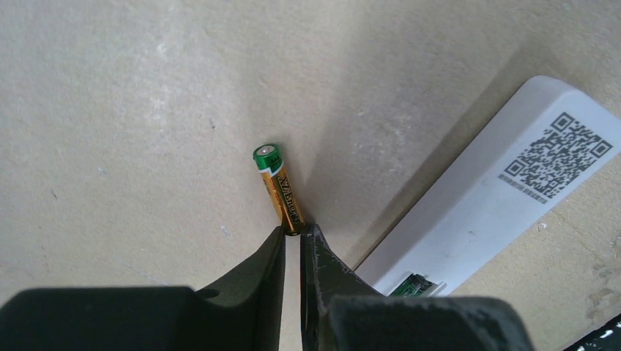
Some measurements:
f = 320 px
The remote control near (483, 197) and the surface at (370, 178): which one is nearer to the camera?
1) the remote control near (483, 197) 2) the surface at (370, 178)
1
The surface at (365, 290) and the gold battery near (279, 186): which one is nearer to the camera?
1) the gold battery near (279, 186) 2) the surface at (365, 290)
2
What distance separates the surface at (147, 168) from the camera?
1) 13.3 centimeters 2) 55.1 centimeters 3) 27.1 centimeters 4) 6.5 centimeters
1
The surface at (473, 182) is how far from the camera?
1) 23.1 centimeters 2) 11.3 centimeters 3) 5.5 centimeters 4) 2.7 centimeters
2
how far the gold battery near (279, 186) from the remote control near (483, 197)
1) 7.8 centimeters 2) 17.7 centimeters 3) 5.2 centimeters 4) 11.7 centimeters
1
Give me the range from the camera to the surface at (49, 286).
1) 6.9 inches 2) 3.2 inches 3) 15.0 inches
1
